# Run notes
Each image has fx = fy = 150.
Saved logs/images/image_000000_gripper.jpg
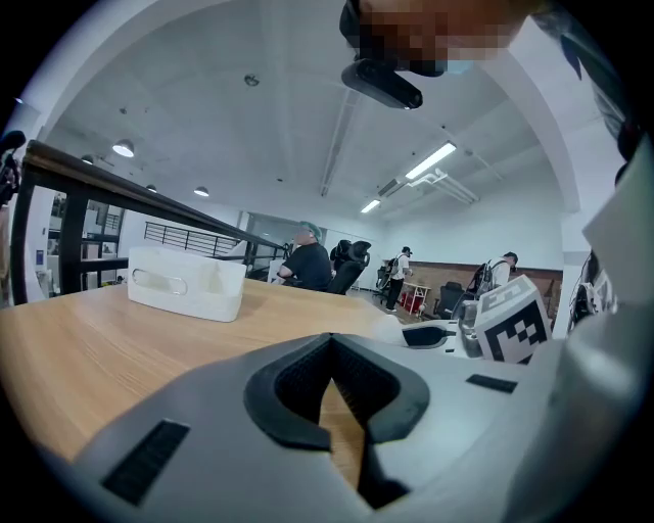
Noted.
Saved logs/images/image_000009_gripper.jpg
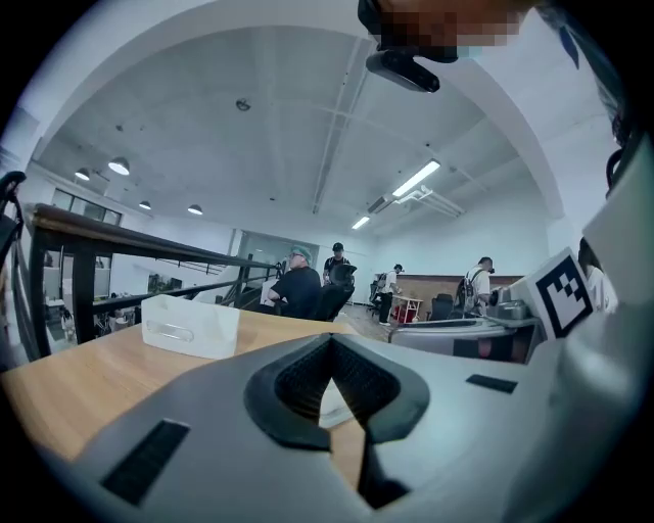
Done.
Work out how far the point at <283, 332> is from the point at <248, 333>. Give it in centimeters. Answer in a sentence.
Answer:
distance from the point at <283, 332> to the point at <248, 333> is roughly 12.7 centimeters
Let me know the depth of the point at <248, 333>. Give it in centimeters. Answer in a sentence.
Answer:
The point at <248, 333> sits 45.2 centimeters from the camera.
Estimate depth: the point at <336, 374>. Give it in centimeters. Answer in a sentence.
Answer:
In this image, the depth of the point at <336, 374> is roughly 9.5 centimeters.
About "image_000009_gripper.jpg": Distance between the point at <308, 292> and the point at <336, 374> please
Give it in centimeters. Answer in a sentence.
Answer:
The actual distance between the point at <308, 292> and the point at <336, 374> is close to 119.6 centimeters.
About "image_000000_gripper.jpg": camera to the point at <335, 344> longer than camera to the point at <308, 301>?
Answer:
no
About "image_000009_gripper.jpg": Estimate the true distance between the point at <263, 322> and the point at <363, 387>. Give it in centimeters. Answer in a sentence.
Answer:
Between the point at <263, 322> and the point at <363, 387>, the distance is 60.8 centimeters.
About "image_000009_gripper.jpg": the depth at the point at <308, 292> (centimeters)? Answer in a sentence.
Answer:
Measured from the camera, the point at <308, 292> is 126.4 centimeters away.
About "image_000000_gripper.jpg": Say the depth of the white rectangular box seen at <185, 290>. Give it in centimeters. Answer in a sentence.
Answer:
Seen from the camera, the white rectangular box seen at <185, 290> lies at a depth of 21.2 centimeters.
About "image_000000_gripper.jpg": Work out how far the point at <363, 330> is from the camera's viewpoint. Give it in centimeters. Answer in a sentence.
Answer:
The depth at the point at <363, 330> is 36.7 centimeters.
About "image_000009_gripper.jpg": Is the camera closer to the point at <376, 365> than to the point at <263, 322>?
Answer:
yes
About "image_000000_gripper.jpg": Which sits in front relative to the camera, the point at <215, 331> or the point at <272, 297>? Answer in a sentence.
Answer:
Of the point at <215, 331> and the point at <272, 297>, the camera is closer to the point at <215, 331>.
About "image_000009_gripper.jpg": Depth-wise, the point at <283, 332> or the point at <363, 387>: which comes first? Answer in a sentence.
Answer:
Weighing the point at <283, 332> against the point at <363, 387> for camera distance, the nearer is the point at <363, 387>.
